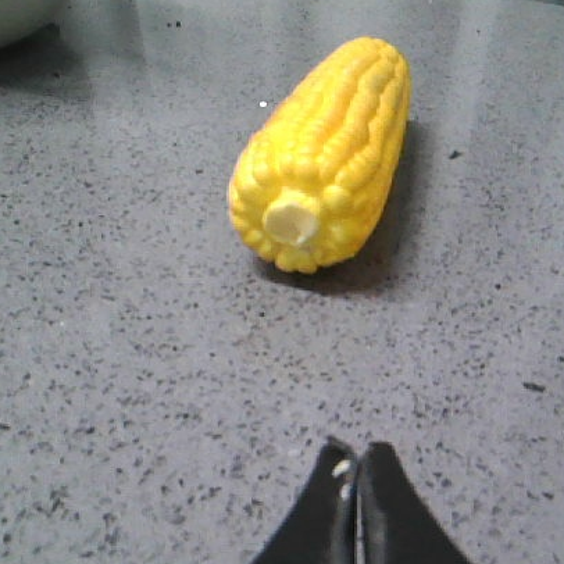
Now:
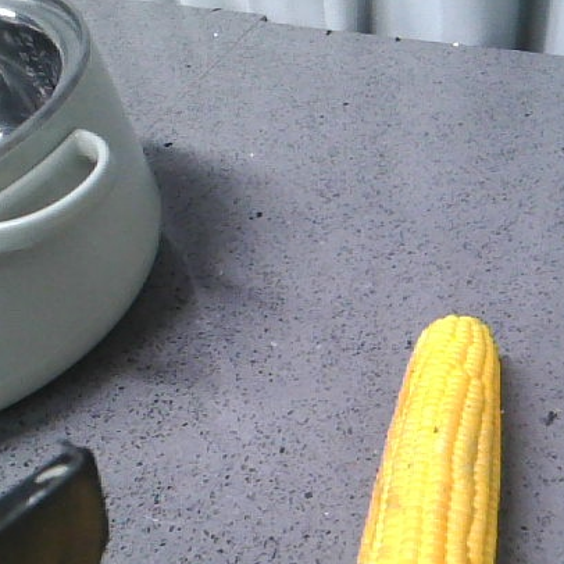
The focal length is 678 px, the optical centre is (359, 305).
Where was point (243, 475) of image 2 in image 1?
[129, 153]
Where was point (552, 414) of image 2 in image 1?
[456, 153]
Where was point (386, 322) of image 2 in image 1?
hidden
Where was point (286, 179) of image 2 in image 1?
[210, 11]
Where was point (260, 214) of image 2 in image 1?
[179, 24]
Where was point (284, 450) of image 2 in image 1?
[176, 145]
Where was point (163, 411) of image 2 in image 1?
[47, 111]
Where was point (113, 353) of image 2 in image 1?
out of view
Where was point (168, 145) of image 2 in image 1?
out of view
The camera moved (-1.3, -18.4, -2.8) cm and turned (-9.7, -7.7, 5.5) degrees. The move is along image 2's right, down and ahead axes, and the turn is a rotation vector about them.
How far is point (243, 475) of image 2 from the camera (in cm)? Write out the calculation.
Match in image 1: (129, 153)
Lens distortion: small
With the camera's turn undone = (129, 153) rotated by (9.7, 7.7, -5.5) degrees = (199, 54)
Parallax in y = 54 - 475 = -421 px
Pixels from centre = 54 - 305 = -251 px
Depth = (focal length · move down - pixels from centre · move ahead) / parallax = (678 · (-18.4) - (-251) · (-2.8)) / (-421) = (-12475.2 - 702.8) / (-421) = -13178 / (-421) = 31.3 cm
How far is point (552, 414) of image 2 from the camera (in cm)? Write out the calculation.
Match in image 1: (456, 153)
Lens distortion: small
With the camera's turn undone = (456, 153) rotated by (9.7, 7.7, -5.5) degrees = (538, 6)
Parallax in y = 6 - 414 = -408 px
Pixels from centre = 6 - 305 = -299 px
Depth = (focal length · move down - pixels from centre · move ahead) / parallax = (678 · (-18.4) - (-299) · (-2.8)) / (-408) = (-12475.2 - 837.2) / (-408) = -13312.4 / (-408) = 32.6 cm
